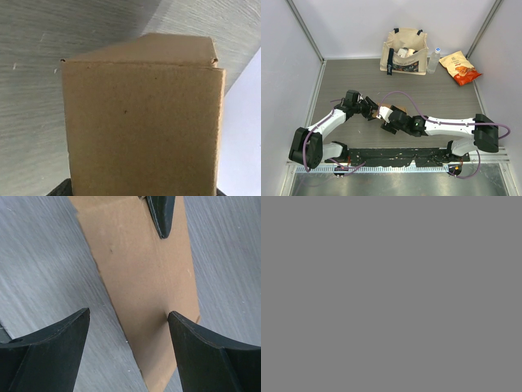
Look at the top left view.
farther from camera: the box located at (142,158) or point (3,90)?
point (3,90)
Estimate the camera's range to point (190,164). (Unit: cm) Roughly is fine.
10
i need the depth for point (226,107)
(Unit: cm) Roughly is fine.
80
